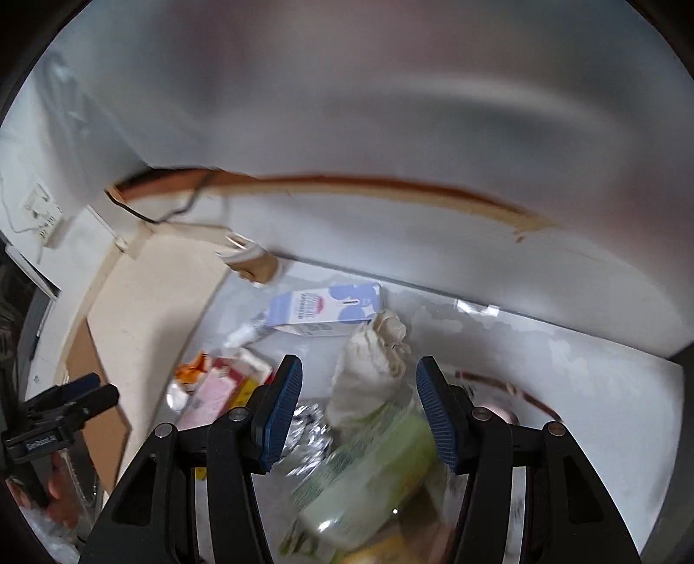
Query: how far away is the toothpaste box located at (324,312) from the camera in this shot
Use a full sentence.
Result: In camera coordinates, the toothpaste box located at (324,312) has a depth of 8.9 in.
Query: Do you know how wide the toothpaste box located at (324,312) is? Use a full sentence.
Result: The physical width of the toothpaste box located at (324,312) comes out to 1.7 in.
